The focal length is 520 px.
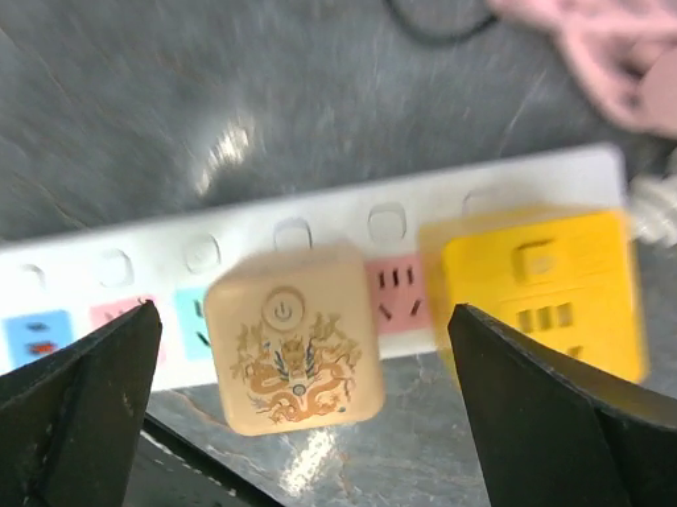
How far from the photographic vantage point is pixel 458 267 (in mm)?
170

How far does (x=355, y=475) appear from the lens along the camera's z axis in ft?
0.89

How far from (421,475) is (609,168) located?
174 millimetres

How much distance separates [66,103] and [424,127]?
0.18 m

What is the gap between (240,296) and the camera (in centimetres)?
17.1

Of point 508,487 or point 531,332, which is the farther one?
point 531,332

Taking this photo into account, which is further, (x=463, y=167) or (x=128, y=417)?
(x=463, y=167)

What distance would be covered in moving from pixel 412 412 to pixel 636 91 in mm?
180

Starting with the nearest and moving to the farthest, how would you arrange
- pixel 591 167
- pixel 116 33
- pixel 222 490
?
pixel 591 167
pixel 116 33
pixel 222 490

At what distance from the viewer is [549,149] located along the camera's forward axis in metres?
0.25

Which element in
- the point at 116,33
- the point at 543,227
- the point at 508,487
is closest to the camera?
the point at 508,487

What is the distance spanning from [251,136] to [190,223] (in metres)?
0.06

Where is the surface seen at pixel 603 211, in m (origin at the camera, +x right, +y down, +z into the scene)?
(0.085, -0.013, 0.169)

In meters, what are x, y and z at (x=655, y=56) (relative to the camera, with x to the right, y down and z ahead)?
(0.133, -0.083, 0.220)

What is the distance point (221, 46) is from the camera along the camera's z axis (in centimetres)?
25.0

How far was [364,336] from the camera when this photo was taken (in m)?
0.17

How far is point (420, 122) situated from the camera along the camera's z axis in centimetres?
25.3

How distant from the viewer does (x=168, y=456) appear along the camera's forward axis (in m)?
0.27

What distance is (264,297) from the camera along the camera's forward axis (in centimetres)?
17.1

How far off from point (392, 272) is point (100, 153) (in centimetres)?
15.9

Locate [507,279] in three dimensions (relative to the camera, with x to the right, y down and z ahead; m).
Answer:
(0.054, 0.008, 0.170)

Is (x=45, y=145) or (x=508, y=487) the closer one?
(x=508, y=487)

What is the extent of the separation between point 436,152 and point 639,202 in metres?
0.09
